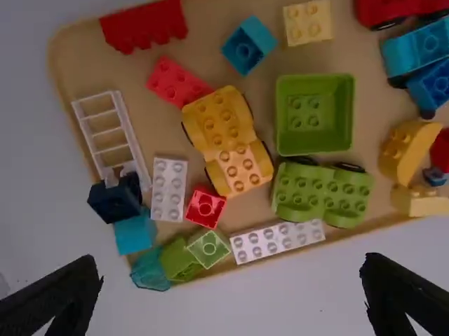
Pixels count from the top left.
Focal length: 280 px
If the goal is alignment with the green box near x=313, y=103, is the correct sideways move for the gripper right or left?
right
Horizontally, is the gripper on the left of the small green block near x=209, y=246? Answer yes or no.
No.
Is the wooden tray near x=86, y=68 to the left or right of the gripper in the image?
left
